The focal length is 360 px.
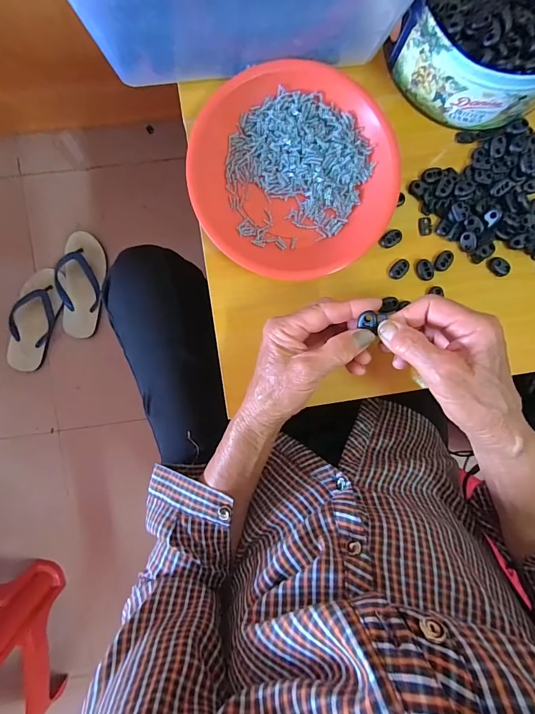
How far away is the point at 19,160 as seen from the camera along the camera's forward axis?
30.23 inches

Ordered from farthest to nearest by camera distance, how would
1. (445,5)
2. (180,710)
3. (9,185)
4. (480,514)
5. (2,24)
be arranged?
(9,185)
(2,24)
(480,514)
(445,5)
(180,710)

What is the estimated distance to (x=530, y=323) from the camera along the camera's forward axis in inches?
15.09

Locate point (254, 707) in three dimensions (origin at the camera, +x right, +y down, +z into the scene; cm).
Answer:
(-0.8, 20.1, 20.8)

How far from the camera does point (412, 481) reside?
1.228 ft

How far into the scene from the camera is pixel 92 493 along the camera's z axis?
0.839 meters

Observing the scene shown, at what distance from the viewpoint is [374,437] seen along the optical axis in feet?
1.357

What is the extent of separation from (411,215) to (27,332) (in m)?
0.796

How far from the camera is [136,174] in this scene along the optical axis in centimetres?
78.8

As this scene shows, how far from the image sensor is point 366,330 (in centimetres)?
29.5

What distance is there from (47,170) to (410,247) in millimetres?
813

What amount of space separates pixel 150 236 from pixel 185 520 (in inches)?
26.75

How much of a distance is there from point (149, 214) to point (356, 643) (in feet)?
2.757

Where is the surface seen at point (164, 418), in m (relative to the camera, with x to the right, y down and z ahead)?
(-0.128, 0.075, 0.436)

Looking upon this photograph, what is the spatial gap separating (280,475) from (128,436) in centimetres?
57.7

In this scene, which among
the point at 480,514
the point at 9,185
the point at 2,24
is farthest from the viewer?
the point at 9,185

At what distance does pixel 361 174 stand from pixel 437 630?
0.358 meters

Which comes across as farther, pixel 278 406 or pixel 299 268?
pixel 299 268

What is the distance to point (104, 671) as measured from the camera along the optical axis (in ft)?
0.877

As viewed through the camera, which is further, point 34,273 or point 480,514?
point 34,273

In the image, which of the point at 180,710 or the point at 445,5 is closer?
the point at 180,710

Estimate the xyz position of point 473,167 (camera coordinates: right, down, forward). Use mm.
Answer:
(205, -189, 360)

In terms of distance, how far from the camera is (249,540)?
36.3cm
